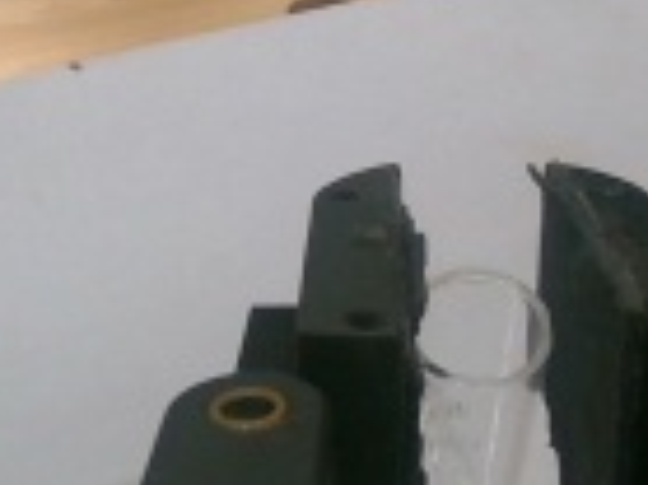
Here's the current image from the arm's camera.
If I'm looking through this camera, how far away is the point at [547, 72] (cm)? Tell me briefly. The distance from the camera to the point at [547, 72] is 47cm.
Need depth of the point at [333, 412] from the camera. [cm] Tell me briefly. The camera is separated from the point at [333, 412] by 8cm.
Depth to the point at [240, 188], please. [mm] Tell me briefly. The estimated depth of the point at [240, 188] from the camera is 381mm.
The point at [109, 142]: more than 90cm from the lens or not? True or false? False.
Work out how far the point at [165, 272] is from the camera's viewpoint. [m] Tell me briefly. Along the camera's viewing axis, the point at [165, 272] is 0.34m out.
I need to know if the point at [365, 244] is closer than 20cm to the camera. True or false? True.
